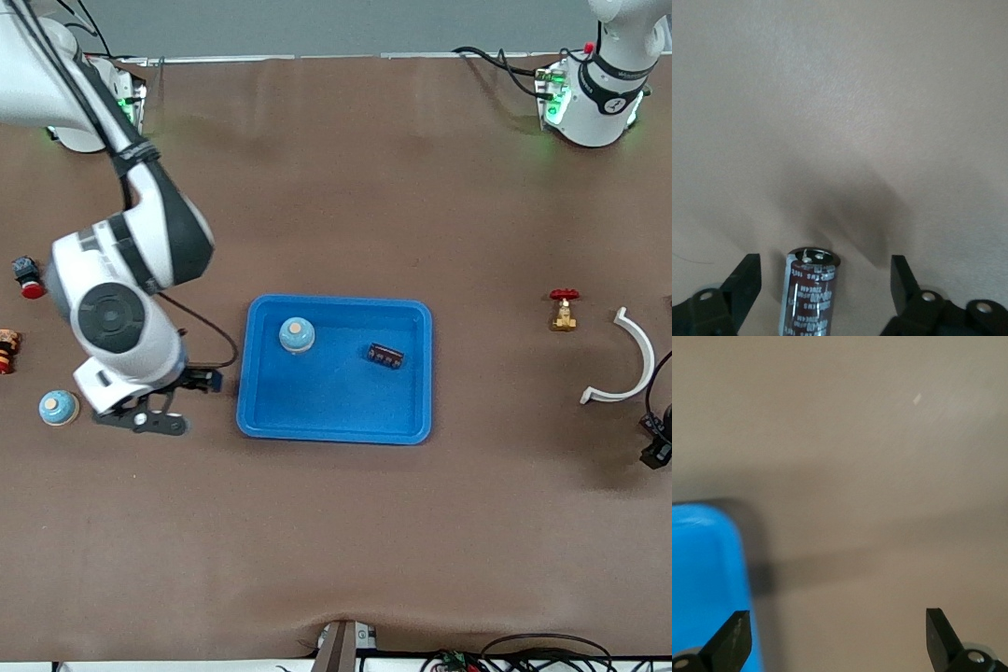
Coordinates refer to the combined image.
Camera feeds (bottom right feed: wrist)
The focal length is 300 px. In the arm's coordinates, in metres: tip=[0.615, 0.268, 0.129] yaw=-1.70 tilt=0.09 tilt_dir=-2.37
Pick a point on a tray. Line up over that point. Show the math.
Tray: at (678, 575)
Spot straight below the gripper: (836, 544)
Error right in the picture ≈ -0.147 m
Error up in the picture ≈ -0.022 m
Picture right, in the arm's axes = (cos(yaw), sin(yaw)) = (cos(-1.70), sin(-1.70)) = (-0.129, -0.992)
Picture up, in the arm's axes = (-sin(yaw), cos(yaw)) = (0.992, -0.129)
Move = error right · picture right + error up · picture up = -0.147 · (-0.129, -0.992) + (-0.022) · (0.992, -0.129) = (-0.003, 0.149) m
Goal = tip + move = (0.615, 0.268) + (-0.003, 0.149) = (0.612, 0.417) m
Distance to move = √((-0.003)² + 0.149²) = 0.149 m
Lined up already (within 0.02 m)? 0.149 ≥ 0.02, so no
